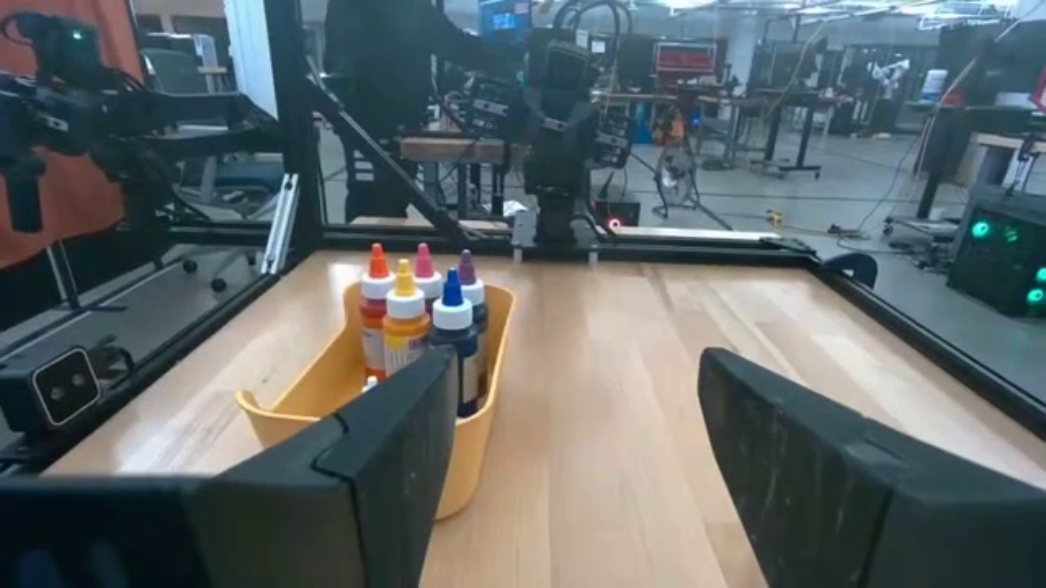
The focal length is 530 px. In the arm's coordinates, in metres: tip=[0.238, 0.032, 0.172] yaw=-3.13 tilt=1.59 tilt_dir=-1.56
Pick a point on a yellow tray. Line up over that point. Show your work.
Yellow tray: pixel (329, 384)
Going straight down, the gripper lands: below the picture
Error right in the picture ≈ -0.150 m
Error up in the picture ≈ 0.255 m
Picture right, in the arm's axes = (cos(yaw), sin(yaw)) = (cos(-3.13), sin(-3.13)) = (-1.000, -0.012)
Picture up, in the arm's axes = (-sin(yaw), cos(yaw)) = (0.012, -1.000)
Move = error right × picture right + error up × picture up = -0.150 × (-1.000, -0.012) + 0.255 × (0.012, -1.000) = (0.153, -0.253) m
New position = tip + move = (0.238, 0.032) + (0.153, -0.253) = (0.391, -0.221) m
Distance to move = √(0.153² + (-0.253)²) = 0.296 m
Lined up already (within 0.02 m)? 0.296 ≥ 0.02, so no
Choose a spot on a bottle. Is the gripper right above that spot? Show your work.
Bottle: pixel (451, 334)
Going straight down, the gripper lands: below the picture
Error right in the picture ≈ -0.056 m
Error up in the picture ≈ 0.238 m
Picture right, in the arm's axes = (cos(yaw), sin(yaw)) = (cos(-3.13), sin(-3.13)) = (-1.000, -0.012)
Picture up, in the arm's axes = (-sin(yaw), cos(yaw)) = (0.012, -1.000)
Move = error right × picture right + error up × picture up = -0.056 × (-1.000, -0.012) + 0.238 × (0.012, -1.000) = (0.059, -0.237) m
New position = tip + move = (0.238, 0.032) + (0.059, -0.237) = (0.297, -0.205) m
Distance to move = √(0.059² + (-0.237)²) = 0.244 m
Lined up (within 0.02 m)? 0.244 ≥ 0.02, so no
